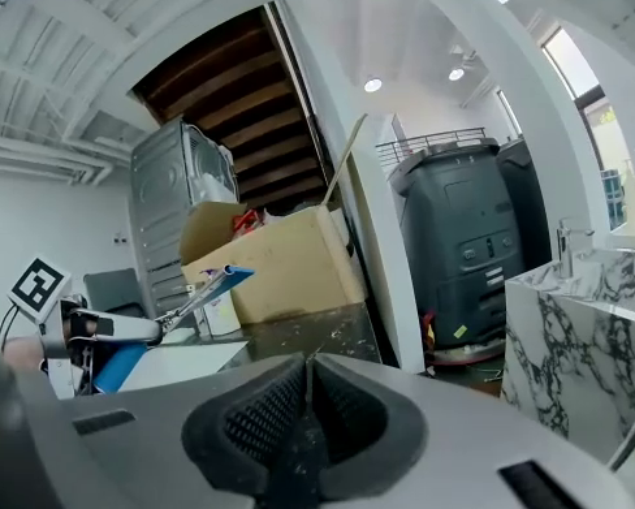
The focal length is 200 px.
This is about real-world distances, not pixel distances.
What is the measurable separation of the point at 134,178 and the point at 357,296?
151.0cm

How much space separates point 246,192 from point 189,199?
1569 mm

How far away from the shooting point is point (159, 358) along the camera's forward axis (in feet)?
1.416

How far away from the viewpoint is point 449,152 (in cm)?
74.3

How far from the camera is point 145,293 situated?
1983 millimetres

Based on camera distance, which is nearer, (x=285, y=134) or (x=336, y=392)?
(x=336, y=392)

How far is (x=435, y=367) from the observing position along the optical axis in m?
0.830

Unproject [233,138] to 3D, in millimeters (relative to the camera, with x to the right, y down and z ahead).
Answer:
(-870, -1223, 1787)

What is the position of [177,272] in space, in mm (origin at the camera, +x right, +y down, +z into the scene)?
(-769, 100, 935)

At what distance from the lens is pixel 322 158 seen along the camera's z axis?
217.8 centimetres

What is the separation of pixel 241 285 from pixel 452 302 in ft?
2.905

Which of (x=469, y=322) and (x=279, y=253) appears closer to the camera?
(x=279, y=253)

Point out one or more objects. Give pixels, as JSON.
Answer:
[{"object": "squeegee", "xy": [207, 290]}]

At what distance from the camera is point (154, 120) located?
133.1 cm

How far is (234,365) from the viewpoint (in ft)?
1.142

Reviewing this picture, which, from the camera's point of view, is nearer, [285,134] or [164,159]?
[164,159]

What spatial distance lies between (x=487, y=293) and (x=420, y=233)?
1.385 ft

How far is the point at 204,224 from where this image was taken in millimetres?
703
